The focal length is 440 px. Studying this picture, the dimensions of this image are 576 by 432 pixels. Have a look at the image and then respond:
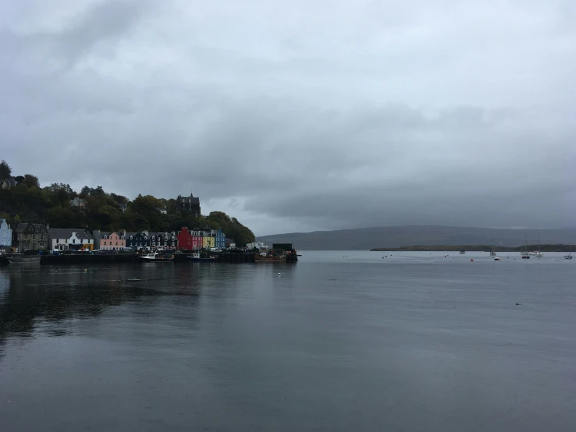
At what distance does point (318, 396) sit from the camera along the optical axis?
43.6ft

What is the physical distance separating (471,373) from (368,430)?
21.3ft

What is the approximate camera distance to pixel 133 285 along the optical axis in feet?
158

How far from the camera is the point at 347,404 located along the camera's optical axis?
1272 centimetres

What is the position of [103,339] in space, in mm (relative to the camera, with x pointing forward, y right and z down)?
(20391, -8495, 5693)

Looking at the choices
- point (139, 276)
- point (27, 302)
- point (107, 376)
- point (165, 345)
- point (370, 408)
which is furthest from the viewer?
point (139, 276)

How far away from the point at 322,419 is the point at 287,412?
103 cm

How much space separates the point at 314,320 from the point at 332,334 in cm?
437

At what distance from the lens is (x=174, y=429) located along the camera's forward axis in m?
10.9

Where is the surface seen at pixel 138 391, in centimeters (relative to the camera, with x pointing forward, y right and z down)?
(1350, -455, 534)

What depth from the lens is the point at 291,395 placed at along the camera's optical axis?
43.8 ft

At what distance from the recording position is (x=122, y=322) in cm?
2508

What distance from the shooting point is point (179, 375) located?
49.3ft

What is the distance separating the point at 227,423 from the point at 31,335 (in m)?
14.5

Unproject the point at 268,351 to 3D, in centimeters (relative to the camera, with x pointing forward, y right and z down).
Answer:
(1873, -84, 573)

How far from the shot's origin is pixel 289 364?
16703 mm

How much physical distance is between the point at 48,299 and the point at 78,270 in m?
43.2

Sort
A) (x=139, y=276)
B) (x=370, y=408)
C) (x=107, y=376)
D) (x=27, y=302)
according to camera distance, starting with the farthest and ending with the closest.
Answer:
(x=139, y=276) > (x=27, y=302) > (x=107, y=376) > (x=370, y=408)

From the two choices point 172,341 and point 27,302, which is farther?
point 27,302

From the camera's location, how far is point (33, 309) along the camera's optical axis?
2933cm

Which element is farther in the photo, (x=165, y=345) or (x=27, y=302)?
(x=27, y=302)

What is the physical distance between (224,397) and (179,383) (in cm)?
194
